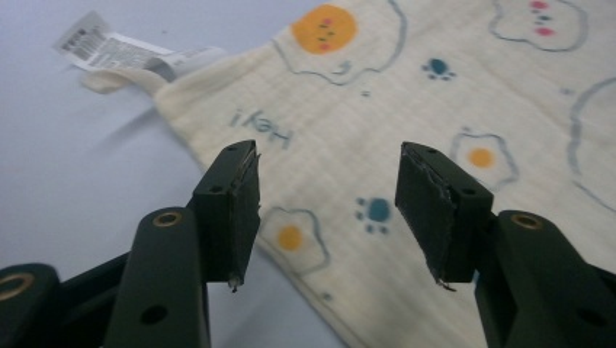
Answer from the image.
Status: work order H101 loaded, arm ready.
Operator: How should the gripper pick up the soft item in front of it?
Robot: Pinch a fold or corner gently.
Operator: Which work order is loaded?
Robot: H101
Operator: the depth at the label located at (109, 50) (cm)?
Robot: About 17.5 cm.
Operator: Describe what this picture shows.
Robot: A cream cloth printed with paw prints, egg-like shapes and other doodles lies on a pale surface, with a tag at one corner and open black gripper jaws in front.
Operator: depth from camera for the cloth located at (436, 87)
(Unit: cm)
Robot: About 15.9 cm.
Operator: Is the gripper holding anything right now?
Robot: No, its jaws are open and nothing is held between them.
